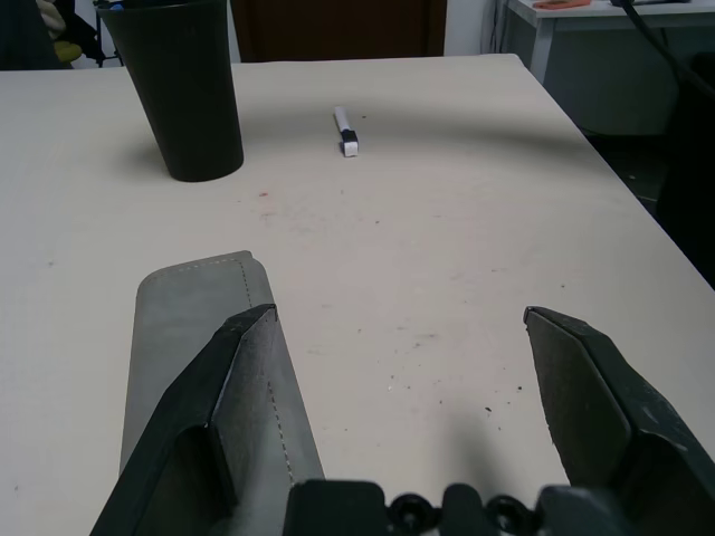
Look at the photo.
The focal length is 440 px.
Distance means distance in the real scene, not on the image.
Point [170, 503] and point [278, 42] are 2.267 metres apart.
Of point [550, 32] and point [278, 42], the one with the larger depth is point [278, 42].
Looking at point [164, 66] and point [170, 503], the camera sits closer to point [170, 503].
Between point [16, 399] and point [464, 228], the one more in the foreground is point [16, 399].
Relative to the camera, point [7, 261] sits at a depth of 0.260 metres.
